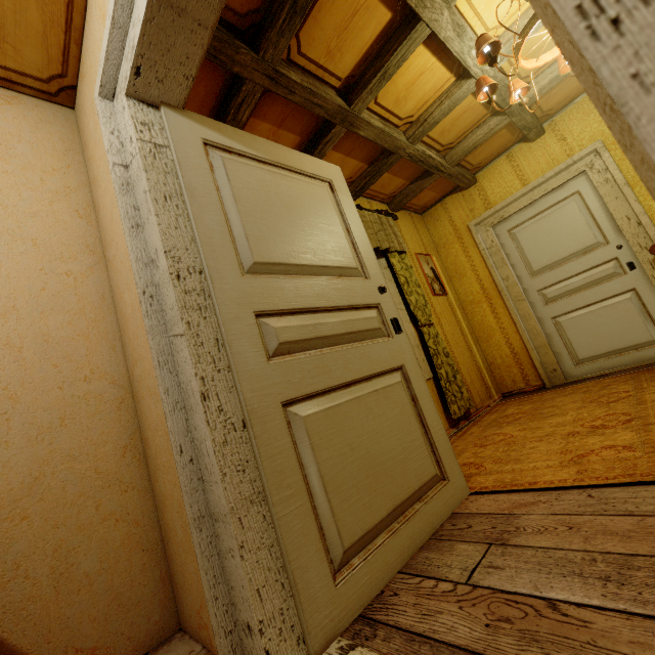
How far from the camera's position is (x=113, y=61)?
131 centimetres

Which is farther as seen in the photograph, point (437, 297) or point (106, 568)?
point (437, 297)

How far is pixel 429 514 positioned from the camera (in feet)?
4.83

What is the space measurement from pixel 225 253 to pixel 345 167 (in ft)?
8.57

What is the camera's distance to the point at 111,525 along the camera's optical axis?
1432 mm

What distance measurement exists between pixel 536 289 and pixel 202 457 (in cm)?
436

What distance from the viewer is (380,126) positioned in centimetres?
289

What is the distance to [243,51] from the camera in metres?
1.95

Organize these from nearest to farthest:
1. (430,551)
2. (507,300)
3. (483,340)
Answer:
(430,551) < (507,300) < (483,340)

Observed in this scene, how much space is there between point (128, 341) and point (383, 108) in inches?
109

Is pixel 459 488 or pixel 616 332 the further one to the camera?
pixel 616 332

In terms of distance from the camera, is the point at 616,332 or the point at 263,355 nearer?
the point at 263,355

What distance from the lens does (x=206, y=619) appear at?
4.00 feet

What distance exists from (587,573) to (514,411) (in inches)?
102

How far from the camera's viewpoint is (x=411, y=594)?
1.14 m

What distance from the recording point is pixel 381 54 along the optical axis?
7.73 feet

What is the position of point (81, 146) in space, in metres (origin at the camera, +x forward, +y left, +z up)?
(2.00, 1.50, 1.10)

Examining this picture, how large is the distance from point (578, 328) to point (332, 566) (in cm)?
406

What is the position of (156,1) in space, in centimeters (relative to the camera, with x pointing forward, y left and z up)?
(108, 57, 108)

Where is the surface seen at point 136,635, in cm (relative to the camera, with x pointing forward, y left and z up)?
(135, 79, -127)

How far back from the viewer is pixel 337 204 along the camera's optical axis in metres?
2.00

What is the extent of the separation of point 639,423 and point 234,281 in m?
2.38

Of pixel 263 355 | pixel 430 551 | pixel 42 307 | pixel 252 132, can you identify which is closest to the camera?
pixel 263 355
